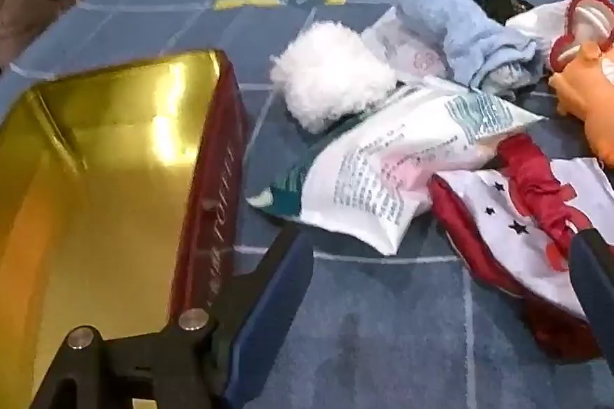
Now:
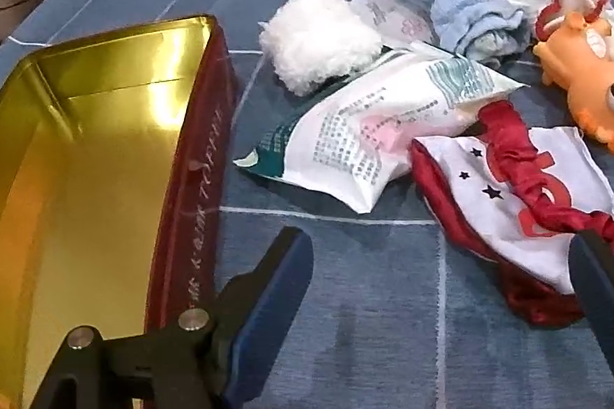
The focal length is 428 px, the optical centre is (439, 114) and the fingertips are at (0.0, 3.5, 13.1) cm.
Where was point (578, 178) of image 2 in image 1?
[601, 210]
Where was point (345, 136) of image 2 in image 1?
[366, 176]
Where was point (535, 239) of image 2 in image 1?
[563, 274]
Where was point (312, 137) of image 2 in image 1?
[331, 177]
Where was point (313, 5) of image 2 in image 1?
[326, 40]
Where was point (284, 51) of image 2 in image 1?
[297, 87]
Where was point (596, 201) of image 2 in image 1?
out of view
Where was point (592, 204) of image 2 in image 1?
out of view
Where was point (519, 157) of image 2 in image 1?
[542, 191]
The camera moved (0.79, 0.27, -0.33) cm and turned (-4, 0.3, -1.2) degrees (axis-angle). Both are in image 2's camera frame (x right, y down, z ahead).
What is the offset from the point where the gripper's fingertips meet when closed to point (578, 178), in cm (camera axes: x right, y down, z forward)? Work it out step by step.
Match in image 1: (601, 210)
Lens distortion: too large to triangulate
Depth by eye ≈ 19.2 cm
Right of the camera ≈ 6.6 cm
Down from the camera ≈ 3.0 cm
From the fingertips = (right, down, depth) - fingertips = (6.6, 3.0, 19.2) - (0.0, 3.5, 13.1) = (6.6, -0.5, 6.1) cm
Would the fingertips close on that exact spot? no
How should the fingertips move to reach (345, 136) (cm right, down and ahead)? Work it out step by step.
Match in image 1: (366, 176)
Lens distortion: too large to triangulate
Depth by eye ≈ 17.0 cm
Right of the camera = (x - centre x) * depth / focal length = (345 - 439) * 17.0 / 428 = -3.7 cm
Down from the camera = (y - centre y) * depth / focal length = (136 - 114) * 17.0 / 428 = 0.9 cm
From the fingertips = (right, down, depth) - fingertips = (-3.7, 0.9, 17.0) - (0.0, 3.5, 13.1) = (-3.7, -2.6, 3.9) cm
Would the fingertips close on that exact spot? no
